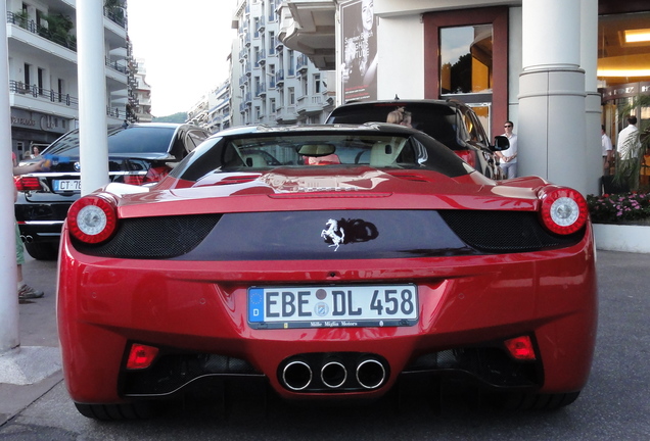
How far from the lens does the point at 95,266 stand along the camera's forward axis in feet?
8.61

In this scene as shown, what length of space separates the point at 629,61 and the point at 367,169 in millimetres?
17107

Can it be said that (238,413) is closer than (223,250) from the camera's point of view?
No

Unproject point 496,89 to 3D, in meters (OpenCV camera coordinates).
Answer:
(3.92, -3.01, 18.02)

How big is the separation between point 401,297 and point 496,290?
317mm

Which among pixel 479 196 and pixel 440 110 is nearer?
pixel 479 196

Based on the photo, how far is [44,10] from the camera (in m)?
43.6

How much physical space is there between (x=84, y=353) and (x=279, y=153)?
157cm

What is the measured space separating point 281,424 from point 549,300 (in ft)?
3.80

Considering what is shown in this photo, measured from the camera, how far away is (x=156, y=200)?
2.75 metres

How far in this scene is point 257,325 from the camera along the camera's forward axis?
2.53 m

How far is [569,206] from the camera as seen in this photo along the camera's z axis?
9.05 ft

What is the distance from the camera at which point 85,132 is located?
6.48 metres

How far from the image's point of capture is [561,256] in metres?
2.67

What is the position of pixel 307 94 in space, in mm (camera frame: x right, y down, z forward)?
(-1429, -10082, 62781)

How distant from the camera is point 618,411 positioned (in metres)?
3.22

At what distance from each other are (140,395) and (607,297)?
14.3 ft

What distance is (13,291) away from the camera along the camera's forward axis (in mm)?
4195

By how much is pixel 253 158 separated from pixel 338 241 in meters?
1.37

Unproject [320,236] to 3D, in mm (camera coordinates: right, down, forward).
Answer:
(-15, 52, 2602)

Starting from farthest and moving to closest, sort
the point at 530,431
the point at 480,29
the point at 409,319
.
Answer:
the point at 480,29 > the point at 530,431 > the point at 409,319

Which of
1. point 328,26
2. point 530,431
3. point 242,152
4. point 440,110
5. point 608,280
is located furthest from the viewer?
point 328,26

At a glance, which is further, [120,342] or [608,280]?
[608,280]
